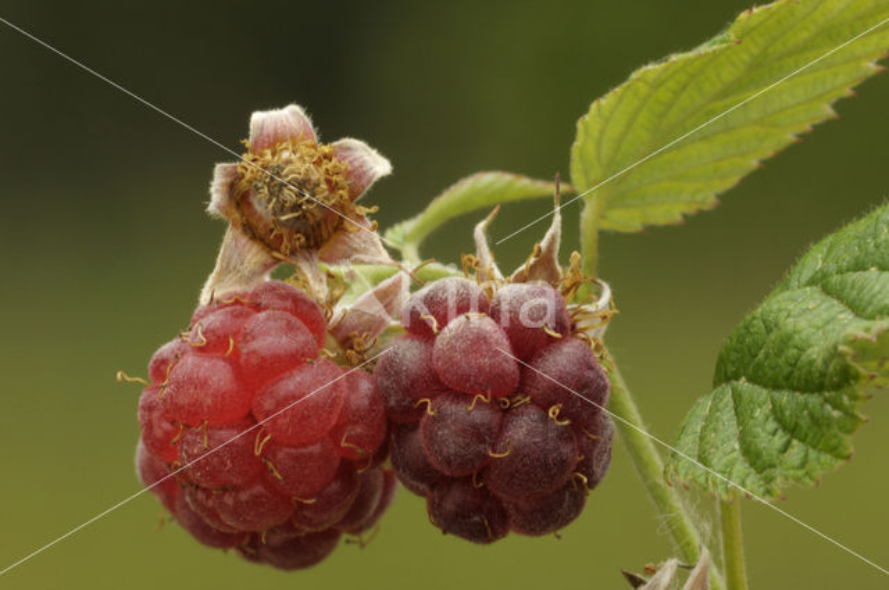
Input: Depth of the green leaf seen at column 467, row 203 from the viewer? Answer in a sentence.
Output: From the viewpoint of this photo, the green leaf seen at column 467, row 203 is 3.7 inches away.
